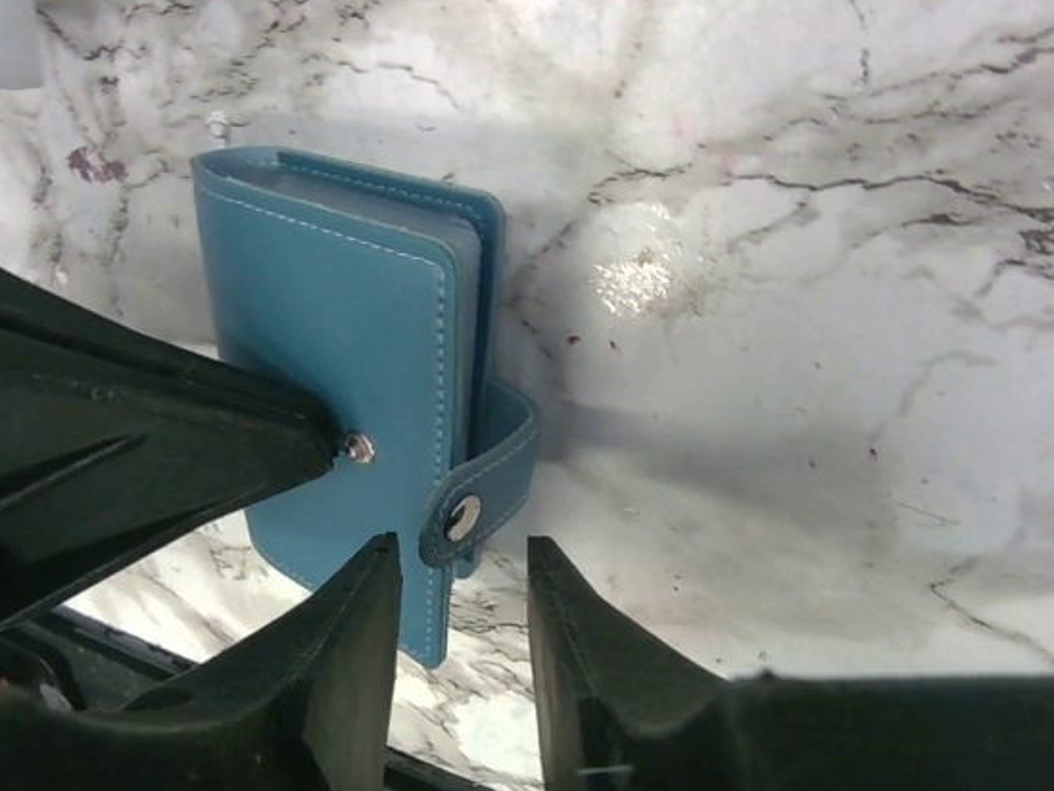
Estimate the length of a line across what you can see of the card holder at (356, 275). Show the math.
Actual size: about 11.7 cm
Opposite edges: (341, 161), (425, 663)
Size in pixels = sqrt((425 - 341)^2 + (663 - 161)^2) = 509 px
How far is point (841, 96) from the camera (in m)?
0.114
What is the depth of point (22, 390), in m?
0.133
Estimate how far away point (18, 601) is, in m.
0.151
